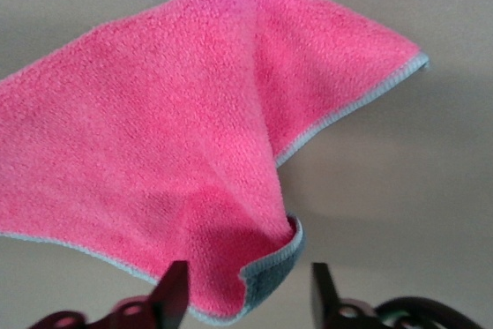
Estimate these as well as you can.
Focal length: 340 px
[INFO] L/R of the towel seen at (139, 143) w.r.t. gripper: Left
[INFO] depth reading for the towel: 18.2 cm
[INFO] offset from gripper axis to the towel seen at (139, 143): 6.0 cm left / 6.3 cm up
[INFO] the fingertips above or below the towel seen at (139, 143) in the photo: Below
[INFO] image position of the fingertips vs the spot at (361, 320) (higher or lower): Higher
